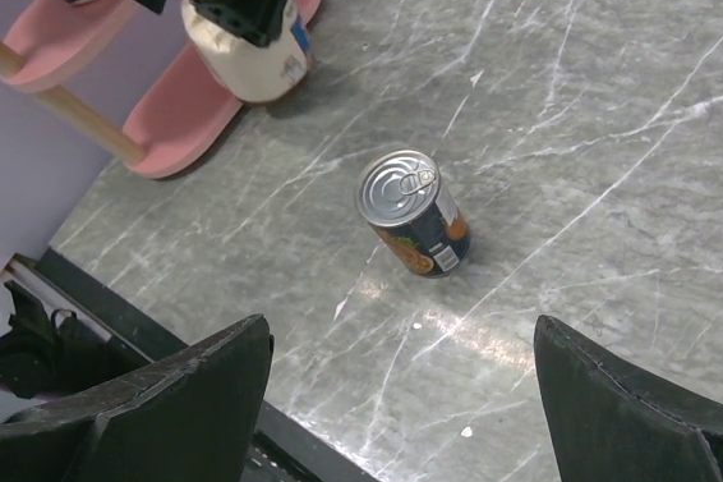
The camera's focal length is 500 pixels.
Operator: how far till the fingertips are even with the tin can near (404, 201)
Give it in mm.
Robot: The tin can near (404, 201) is 216 mm ahead.
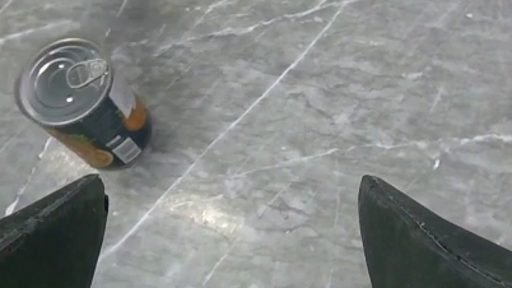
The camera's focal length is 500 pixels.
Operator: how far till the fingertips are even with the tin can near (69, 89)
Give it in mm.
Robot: The tin can near (69, 89) is 171 mm ahead.
